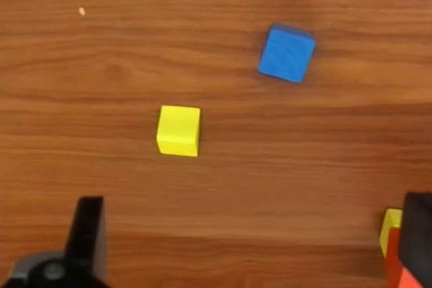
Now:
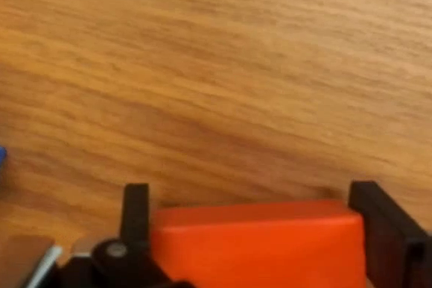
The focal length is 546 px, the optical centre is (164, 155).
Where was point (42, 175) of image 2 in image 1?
[334, 41]
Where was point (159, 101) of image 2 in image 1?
out of view
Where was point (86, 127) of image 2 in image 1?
[353, 10]
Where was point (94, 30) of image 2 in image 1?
out of view
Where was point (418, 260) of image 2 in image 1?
on the gripper
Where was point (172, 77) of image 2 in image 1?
out of view
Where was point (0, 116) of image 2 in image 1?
[305, 16]
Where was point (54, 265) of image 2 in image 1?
on the gripper
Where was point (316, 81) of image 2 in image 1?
out of view
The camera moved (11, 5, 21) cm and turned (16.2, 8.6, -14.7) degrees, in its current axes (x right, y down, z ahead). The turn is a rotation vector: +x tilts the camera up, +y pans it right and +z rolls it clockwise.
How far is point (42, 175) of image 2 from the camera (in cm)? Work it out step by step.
In image 1: (334, 41)
Lens distortion: small
Without the rotation = (334, 41) rotated by (-16.2, -8.6, 14.7) degrees = (250, 231)
Parallax in x = 250 - 42 = 208 px
Pixels from centre = 250 - 164 = 86 px
Depth = (focal length * move right - pixels from centre * move ahead) / parallax = (546 * 11 - 86 * 21) / 208 = (6006 - 1806) / 208 = 4200 / 208 = 20.2 cm
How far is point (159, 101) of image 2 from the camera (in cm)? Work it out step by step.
In image 1: out of view, so can't triangulate
Estimated depth: about 19.8 cm
